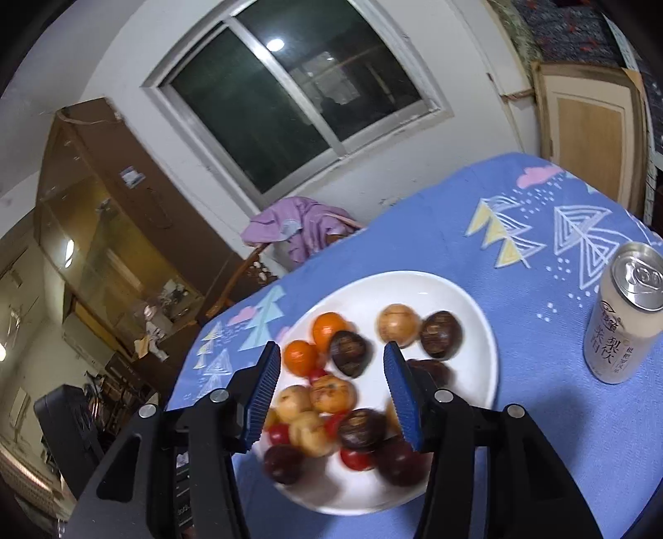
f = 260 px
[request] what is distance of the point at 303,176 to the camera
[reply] 129 centimeters.
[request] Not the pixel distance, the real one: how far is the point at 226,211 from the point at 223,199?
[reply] 8 centimeters.
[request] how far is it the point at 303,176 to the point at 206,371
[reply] 113 centimeters.
